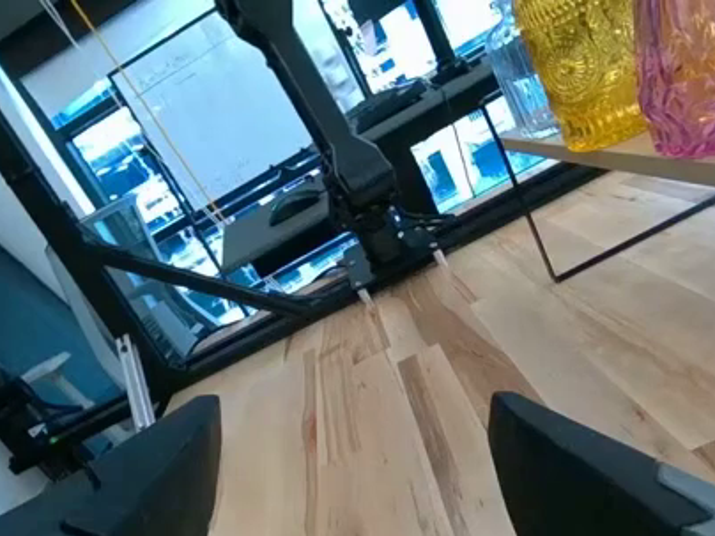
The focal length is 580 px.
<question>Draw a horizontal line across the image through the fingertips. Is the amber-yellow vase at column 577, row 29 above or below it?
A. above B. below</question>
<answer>A</answer>
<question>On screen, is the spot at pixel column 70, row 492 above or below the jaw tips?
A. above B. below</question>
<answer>B</answer>
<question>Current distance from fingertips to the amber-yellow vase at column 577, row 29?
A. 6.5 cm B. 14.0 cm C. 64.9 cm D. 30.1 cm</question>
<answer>D</answer>
